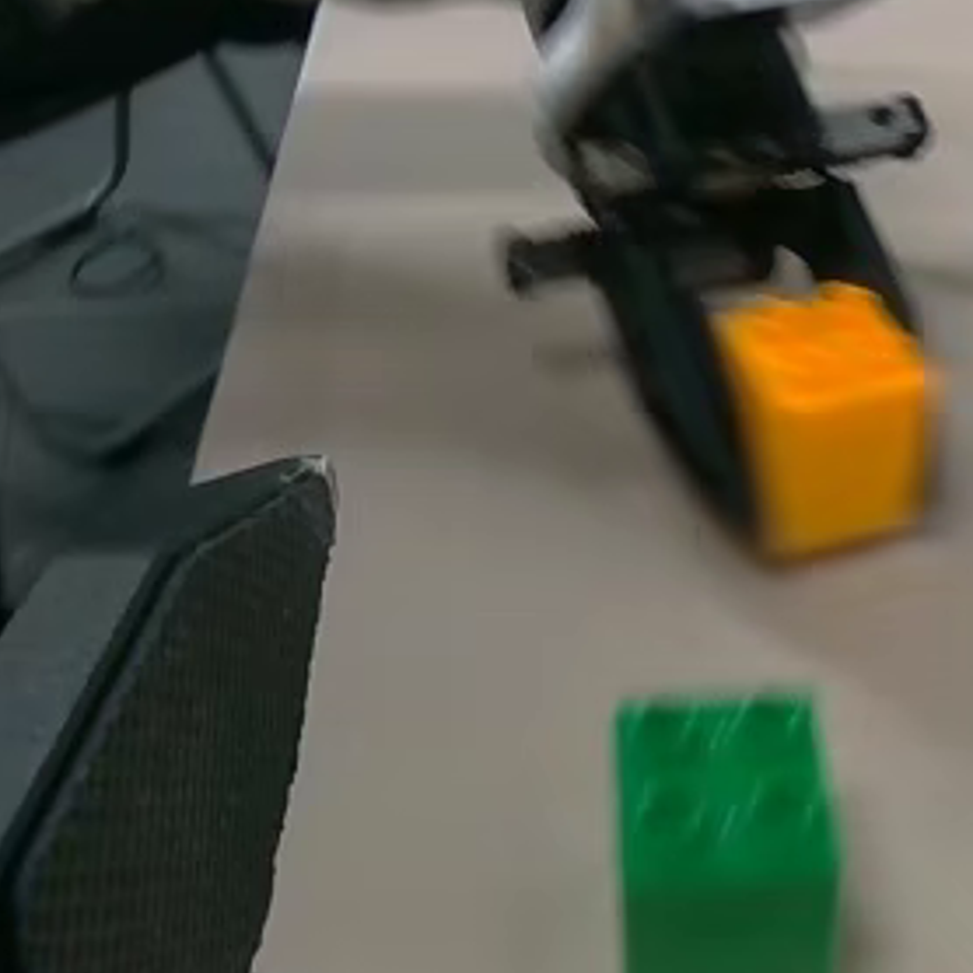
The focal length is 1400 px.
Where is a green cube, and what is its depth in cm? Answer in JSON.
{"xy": [729, 841], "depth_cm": 18.1}
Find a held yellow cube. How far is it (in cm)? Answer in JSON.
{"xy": [820, 421], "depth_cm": 25.0}
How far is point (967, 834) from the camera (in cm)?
22.4
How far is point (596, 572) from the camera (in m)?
0.272
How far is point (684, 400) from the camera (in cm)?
27.3
